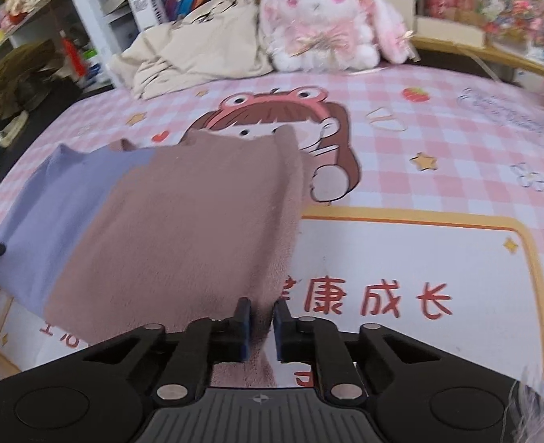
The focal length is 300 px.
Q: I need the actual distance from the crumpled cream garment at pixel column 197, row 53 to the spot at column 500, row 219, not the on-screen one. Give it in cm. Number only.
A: 47.9
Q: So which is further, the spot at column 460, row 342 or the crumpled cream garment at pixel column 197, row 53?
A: crumpled cream garment at pixel column 197, row 53
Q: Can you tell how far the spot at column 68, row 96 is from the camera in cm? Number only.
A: 57.7
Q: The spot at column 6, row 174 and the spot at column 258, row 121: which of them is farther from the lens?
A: spot at column 6, row 174
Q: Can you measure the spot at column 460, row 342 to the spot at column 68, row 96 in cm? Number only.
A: 86.5
